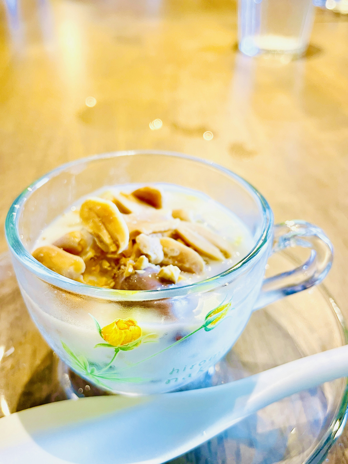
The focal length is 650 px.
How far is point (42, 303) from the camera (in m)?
0.178
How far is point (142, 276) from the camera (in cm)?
18.1
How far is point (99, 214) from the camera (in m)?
0.197
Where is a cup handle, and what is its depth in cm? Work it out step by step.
Position in the image: (304, 270)
Endpoints: (258, 308), (317, 227)
Size in the image = √((317 - 258)² + (308 - 227)²) = 100 px
True size ≈ 3.1 cm
Distance from the camera = focal length × true size / size in the image = 650 × 3.1 / 100 = 20.1 cm
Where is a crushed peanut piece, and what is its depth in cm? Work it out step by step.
Position in the image: (105, 224)
Endpoints: (87, 199), (123, 250)
Size in the image = √((123 - 87)² + (250 - 199)²) = 62 px
True size ≈ 1.9 cm
Distance from the camera = focal length × true size / size in the image = 650 × 1.9 / 62 = 19.9 cm
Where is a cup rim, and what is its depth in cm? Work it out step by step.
Position in the image: (116, 293)
Endpoints: (7, 241), (270, 233)
Size in the image = √((270 - 7)² + (241 - 233)²) = 263 px
True size ≈ 7.1 cm
Distance from the camera = focal length × true size / size in the image = 650 × 7.1 / 263 = 17.5 cm
